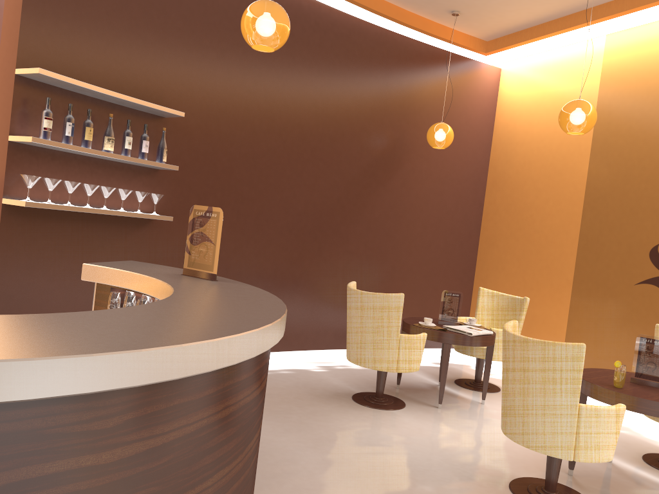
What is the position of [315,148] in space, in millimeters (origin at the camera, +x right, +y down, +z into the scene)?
(-155, -1055, 6095)

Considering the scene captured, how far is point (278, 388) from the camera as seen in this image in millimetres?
5072

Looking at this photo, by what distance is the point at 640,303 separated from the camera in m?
5.50

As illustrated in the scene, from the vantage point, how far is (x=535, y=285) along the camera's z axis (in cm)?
663

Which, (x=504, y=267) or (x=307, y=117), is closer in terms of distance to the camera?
(x=307, y=117)

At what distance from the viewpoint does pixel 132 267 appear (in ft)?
11.1

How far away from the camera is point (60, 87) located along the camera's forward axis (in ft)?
13.4

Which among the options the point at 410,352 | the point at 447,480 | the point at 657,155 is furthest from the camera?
the point at 657,155

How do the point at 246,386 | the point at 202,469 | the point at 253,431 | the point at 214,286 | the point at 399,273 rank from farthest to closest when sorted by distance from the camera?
1. the point at 399,273
2. the point at 214,286
3. the point at 253,431
4. the point at 246,386
5. the point at 202,469

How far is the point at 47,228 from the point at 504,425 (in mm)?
3406

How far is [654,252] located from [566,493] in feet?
9.48

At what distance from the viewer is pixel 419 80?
682cm

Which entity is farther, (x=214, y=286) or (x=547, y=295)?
(x=547, y=295)

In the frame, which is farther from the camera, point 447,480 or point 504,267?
point 504,267

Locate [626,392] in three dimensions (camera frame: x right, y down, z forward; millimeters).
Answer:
(1854, 906, 3563)

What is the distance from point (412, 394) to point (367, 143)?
2819 millimetres

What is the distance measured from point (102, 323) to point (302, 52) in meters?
4.71

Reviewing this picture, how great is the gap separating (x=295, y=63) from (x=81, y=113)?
2351mm

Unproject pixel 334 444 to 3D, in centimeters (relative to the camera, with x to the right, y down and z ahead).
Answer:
(4, 136, 393)

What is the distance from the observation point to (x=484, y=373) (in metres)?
5.35

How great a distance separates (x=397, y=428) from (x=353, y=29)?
4218 millimetres

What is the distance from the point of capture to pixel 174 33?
4.85m

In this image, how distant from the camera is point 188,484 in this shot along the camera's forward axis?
69.9 inches
